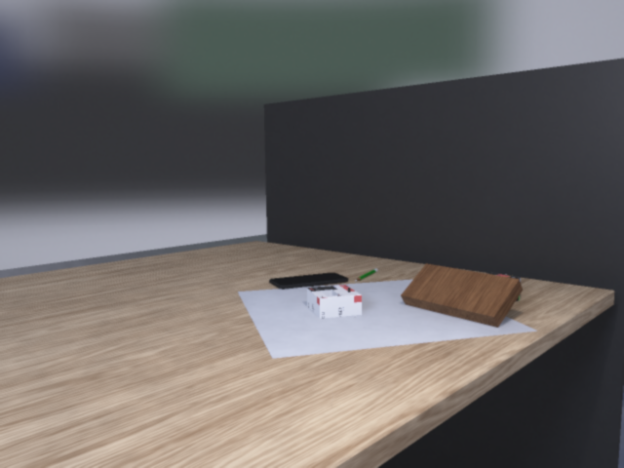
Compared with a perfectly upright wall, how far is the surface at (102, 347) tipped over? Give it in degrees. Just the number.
90
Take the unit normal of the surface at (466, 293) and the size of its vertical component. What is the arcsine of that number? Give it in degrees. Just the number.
56
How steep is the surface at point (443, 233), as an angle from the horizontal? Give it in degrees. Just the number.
90
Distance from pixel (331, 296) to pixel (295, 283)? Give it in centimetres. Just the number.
22
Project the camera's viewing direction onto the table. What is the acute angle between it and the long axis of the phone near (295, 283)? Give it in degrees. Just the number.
66
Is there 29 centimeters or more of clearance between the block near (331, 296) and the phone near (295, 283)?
No.
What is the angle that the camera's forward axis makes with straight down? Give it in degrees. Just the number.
83
